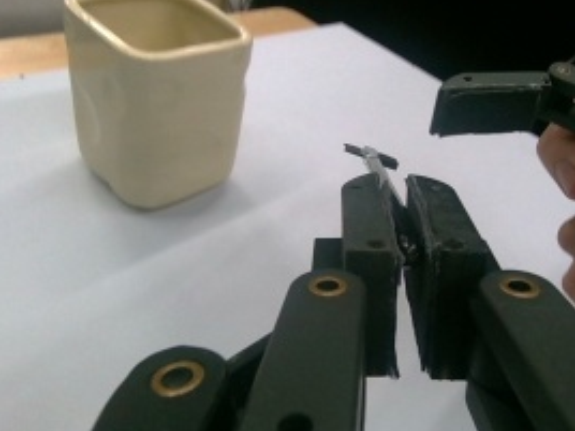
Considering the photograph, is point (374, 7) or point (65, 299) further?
point (374, 7)

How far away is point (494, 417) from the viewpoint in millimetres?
73

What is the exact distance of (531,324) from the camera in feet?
0.20

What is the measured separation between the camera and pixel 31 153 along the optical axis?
1.079ft

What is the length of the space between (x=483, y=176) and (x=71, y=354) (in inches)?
13.84

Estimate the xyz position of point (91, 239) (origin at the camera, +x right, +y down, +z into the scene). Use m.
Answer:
(-0.112, 0.014, 0.285)

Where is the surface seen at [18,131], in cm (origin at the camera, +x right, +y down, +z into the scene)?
(-18.2, -5.7, 34.2)

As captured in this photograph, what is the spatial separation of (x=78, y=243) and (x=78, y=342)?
6.5cm

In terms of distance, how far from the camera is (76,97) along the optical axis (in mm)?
289

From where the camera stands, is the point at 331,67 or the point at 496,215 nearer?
the point at 496,215

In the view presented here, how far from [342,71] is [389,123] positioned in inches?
4.00

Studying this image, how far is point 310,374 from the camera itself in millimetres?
57

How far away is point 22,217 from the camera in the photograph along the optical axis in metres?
0.29

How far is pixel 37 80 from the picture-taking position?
15.43 inches

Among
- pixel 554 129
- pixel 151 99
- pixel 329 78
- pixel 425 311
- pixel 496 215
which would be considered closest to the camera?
pixel 425 311

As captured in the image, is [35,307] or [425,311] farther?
[35,307]

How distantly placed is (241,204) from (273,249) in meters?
0.04

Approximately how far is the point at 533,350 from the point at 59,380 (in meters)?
0.22

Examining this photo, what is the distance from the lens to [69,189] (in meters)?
0.31

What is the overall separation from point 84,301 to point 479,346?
0.23 m

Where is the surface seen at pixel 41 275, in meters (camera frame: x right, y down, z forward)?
(-0.127, 0.031, 0.261)

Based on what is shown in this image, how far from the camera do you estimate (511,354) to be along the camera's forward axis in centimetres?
6.0

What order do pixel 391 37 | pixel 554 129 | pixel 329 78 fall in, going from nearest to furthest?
pixel 554 129 → pixel 329 78 → pixel 391 37
